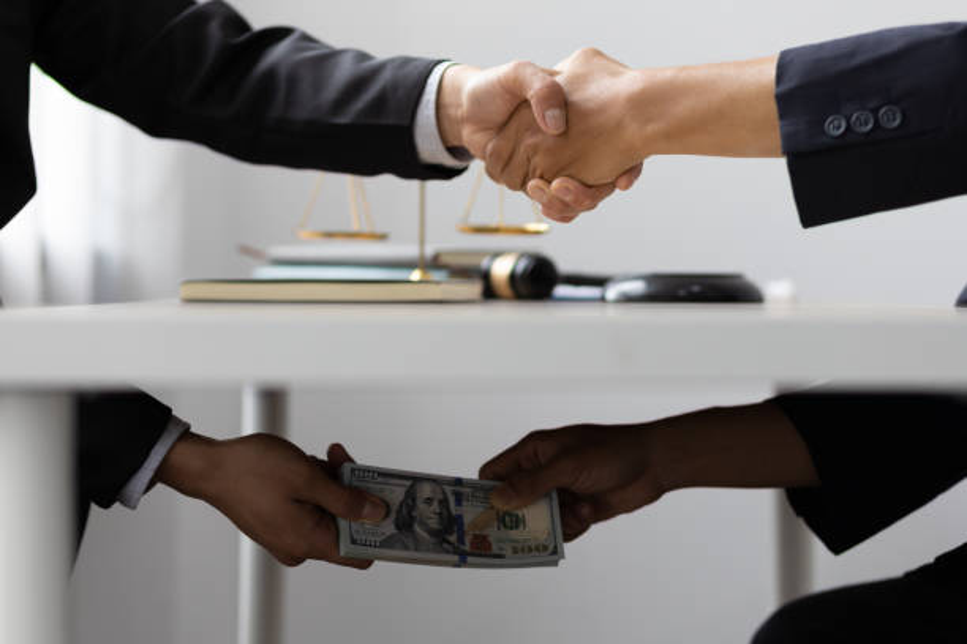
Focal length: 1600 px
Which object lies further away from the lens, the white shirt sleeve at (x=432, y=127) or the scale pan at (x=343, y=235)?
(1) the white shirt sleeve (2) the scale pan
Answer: (2)
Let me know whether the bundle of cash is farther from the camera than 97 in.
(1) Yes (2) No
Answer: (2)
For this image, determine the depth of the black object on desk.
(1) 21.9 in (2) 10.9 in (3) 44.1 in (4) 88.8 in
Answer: (3)
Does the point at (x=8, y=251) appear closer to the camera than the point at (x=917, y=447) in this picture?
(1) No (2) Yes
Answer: (1)
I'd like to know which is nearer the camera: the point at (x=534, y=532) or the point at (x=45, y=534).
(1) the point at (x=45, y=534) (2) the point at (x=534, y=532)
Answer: (1)
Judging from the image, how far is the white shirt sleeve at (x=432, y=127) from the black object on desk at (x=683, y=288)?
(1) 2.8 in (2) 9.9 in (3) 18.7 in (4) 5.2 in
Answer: (2)
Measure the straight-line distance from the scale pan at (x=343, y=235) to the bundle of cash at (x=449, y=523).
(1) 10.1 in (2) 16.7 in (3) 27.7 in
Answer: (2)
